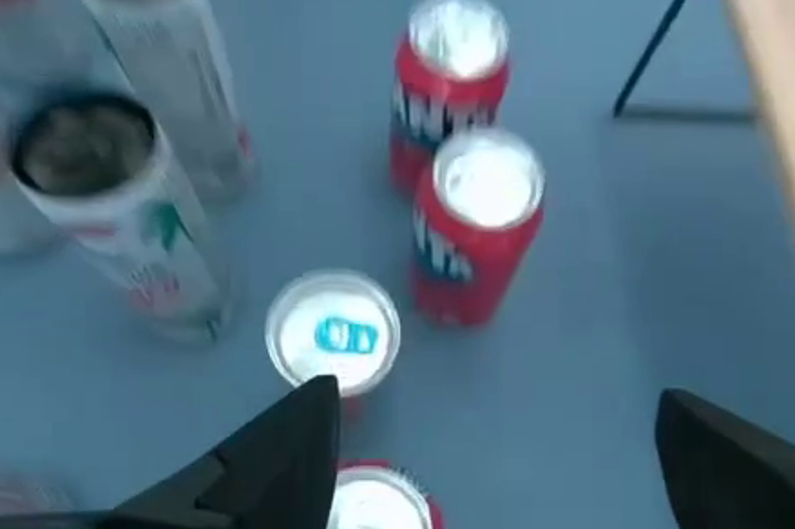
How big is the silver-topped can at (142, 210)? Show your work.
Real size ≈ 14.2 cm
Opposite edges: (42, 106), (233, 305)
Apparent size = √((233 − 42)² + (305 − 106)²) = 276 px
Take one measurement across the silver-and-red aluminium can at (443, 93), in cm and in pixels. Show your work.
Real size ≈ 6.0 cm
Opposite edges: (395, 90), (502, 97)
Apparent size = √((502 − 395)² + (97 − 90)²) = 107 px
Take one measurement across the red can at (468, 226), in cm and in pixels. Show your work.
Real size ≈ 6.1 cm
Opposite edges: (415, 223), (536, 230)
Apparent size = √((536 − 415)² + (230 − 223)²) = 121 px
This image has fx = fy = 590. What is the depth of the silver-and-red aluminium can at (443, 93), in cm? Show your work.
Depth = focal length × real size ÷ apparent size = 590 × 6.0 ÷ 107 = 33.1 cm
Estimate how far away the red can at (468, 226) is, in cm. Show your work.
Depth = focal length × real size ÷ apparent size = 590 × 6.1 ÷ 121 = 29.7 cm
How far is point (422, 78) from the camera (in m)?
0.315
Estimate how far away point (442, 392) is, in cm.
37.6
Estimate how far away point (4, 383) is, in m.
0.342
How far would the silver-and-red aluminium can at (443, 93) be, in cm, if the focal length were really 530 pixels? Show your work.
Depth = focal length × real size ÷ apparent size = 530 × 6.0 ÷ 107 = 29.7 cm
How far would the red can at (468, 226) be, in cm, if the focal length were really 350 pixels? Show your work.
Depth = focal length × real size ÷ apparent size = 350 × 6.1 ÷ 121 = 17.6 cm
